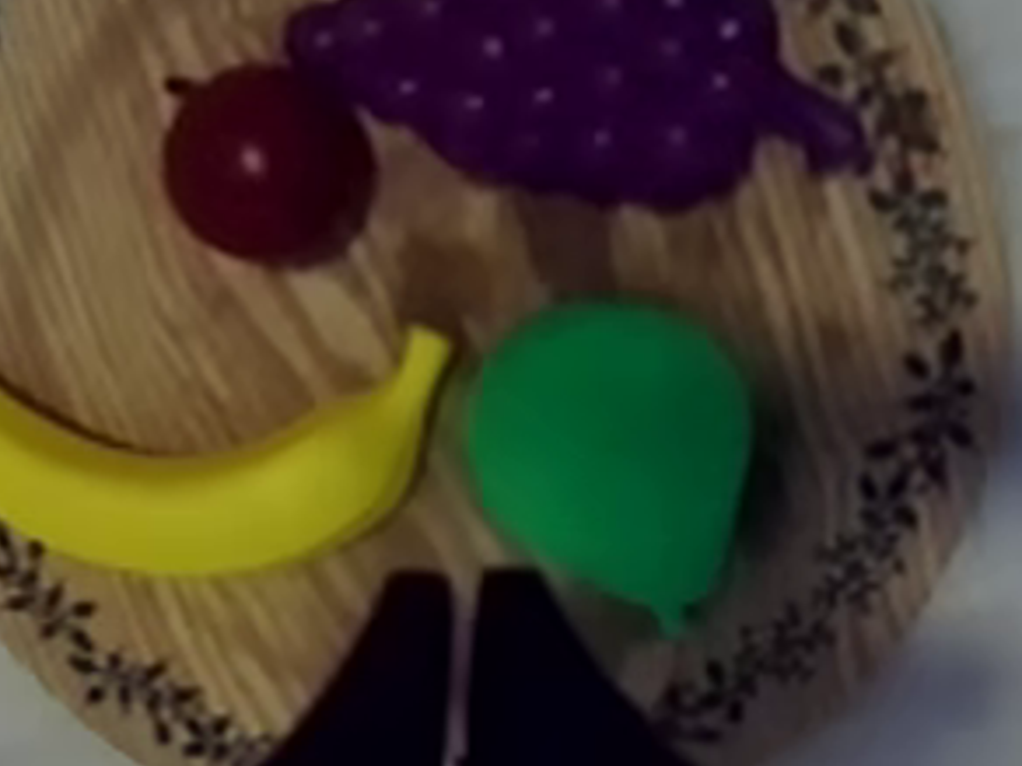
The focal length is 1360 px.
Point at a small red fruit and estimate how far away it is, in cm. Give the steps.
Location: (267, 145)
Endpoints: (166, 166), (372, 166)
Size in pixels = 372 − 166 = 206 px
Real size ≈ 5.4 cm
Distance from the camera = focal length × real size ÷ size in pixels = 1360 × 5.4 ÷ 206 = 35.7 cm
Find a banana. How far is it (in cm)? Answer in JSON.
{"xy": [236, 512], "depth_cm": 36.1}
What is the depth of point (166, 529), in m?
0.36
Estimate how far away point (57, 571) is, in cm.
40.5
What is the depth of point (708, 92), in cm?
30.1
